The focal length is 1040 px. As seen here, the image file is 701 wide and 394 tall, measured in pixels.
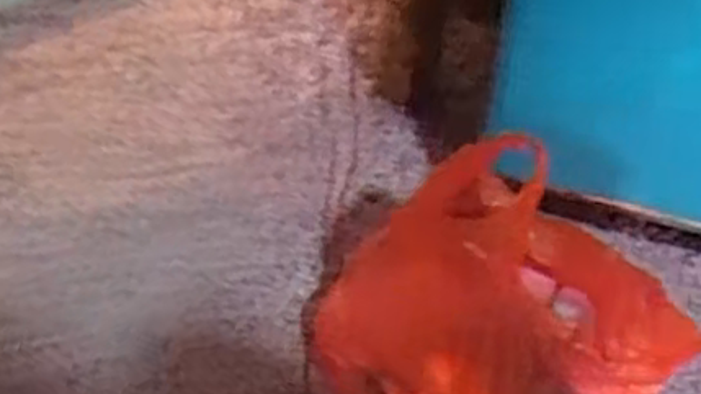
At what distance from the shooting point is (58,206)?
1521 millimetres

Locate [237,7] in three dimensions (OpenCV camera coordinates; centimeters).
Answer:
(-19.4, -32.5, 178.6)

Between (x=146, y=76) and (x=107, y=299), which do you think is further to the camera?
(x=146, y=76)

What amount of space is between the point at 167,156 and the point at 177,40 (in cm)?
27.5

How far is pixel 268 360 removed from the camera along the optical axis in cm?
135.8

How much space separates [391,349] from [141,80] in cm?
69.0

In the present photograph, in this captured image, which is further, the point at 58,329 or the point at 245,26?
the point at 245,26

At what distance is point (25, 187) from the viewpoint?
153.9 centimetres

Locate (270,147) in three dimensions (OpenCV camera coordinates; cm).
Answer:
(-12.3, -7.5, 158.6)

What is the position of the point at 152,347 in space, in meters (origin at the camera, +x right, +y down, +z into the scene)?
(-0.265, 0.201, 1.379)

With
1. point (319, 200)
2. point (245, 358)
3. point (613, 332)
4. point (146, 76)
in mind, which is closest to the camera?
point (613, 332)

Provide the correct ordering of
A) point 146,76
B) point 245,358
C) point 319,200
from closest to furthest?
point 245,358 < point 319,200 < point 146,76

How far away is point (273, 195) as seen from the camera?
151.9 centimetres

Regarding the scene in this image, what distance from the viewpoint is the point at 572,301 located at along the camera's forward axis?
1.234m

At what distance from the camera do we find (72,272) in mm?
1441

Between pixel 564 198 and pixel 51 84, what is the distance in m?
0.843

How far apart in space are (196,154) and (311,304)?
1.010ft

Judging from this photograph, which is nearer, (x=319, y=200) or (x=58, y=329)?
(x=58, y=329)

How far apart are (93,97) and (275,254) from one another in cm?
44.1

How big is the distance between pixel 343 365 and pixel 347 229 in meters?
0.215

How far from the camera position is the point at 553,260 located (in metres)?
1.213

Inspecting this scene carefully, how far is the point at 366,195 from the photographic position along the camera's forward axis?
159.0cm

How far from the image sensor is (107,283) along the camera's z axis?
56.12 inches
